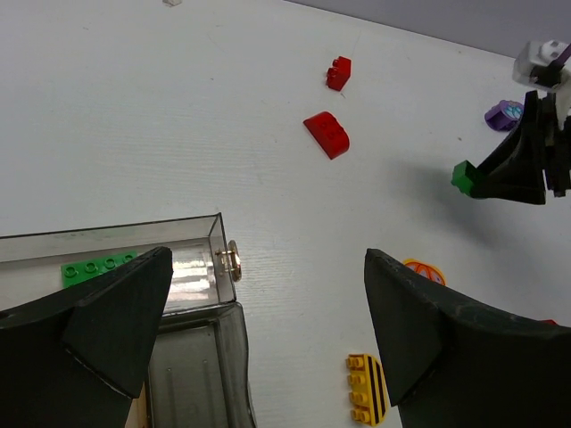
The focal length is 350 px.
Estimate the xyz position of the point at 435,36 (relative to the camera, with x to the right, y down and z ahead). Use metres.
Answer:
(0.283, -0.327, 0.625)

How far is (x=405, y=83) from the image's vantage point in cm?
55.7

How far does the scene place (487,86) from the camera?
62.7 centimetres

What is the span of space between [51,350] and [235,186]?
0.332 metres

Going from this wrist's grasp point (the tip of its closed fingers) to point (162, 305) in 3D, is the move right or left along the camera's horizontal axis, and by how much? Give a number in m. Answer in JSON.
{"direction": "left", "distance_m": 0.041}

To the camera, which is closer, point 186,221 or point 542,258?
point 186,221

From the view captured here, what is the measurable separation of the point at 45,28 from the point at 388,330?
1.585 ft

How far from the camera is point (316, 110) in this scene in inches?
18.79

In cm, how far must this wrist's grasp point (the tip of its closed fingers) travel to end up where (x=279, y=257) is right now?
23.7

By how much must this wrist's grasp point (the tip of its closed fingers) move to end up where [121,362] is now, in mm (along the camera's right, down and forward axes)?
(-42, 27, -46)

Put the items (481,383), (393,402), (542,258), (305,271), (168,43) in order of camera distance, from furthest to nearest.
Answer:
(542,258), (168,43), (305,271), (393,402), (481,383)

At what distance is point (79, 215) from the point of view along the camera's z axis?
33.6 cm

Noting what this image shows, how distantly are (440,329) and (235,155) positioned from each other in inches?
14.17

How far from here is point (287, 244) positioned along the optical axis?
39.3cm

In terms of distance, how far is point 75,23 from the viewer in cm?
41.0

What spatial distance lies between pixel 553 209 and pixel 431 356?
0.631 m

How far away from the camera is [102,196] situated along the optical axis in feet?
1.145

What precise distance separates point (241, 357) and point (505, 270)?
398 mm

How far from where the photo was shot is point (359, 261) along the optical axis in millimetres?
414

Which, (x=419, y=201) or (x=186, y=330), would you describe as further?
(x=419, y=201)

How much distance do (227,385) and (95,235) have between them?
6.95 inches

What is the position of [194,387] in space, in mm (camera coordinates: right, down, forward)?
(-76, 152, 311)

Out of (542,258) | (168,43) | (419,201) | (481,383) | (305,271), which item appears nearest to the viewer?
(481,383)

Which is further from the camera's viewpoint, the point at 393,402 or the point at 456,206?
the point at 456,206

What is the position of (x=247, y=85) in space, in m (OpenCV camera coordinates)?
(-0.041, -0.173, 0.456)

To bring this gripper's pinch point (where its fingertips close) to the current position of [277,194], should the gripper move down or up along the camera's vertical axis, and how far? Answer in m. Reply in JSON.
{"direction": "up", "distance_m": 0.043}

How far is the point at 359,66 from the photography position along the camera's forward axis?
21.13 inches
